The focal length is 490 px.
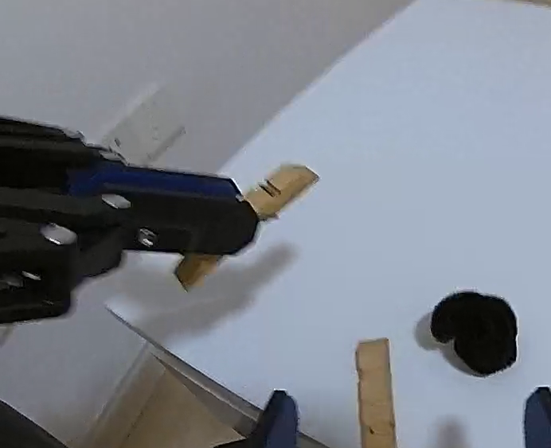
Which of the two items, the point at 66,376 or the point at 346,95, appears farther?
the point at 66,376

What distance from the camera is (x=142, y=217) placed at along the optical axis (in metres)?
0.13

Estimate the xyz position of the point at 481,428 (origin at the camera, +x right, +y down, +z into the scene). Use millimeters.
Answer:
(71, 73, 152)

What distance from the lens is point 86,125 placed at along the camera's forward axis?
617mm

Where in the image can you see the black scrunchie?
[477, 331]

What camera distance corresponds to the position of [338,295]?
0.21 m

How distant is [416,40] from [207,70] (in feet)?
1.57

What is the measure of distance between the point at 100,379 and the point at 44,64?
46.6 centimetres

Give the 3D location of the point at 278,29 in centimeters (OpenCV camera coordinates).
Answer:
(-1.1, -36.3, 87.6)

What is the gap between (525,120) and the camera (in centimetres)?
25.7

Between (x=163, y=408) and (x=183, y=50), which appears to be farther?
(x=163, y=408)

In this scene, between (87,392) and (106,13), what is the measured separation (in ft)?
1.77

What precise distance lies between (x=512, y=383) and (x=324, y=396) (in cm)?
7.3

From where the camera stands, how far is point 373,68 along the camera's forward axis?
0.34 m

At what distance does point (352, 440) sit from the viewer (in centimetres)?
16.6

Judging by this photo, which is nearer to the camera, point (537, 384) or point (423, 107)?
point (537, 384)

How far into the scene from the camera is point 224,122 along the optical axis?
0.83 m

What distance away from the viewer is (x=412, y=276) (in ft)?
0.68
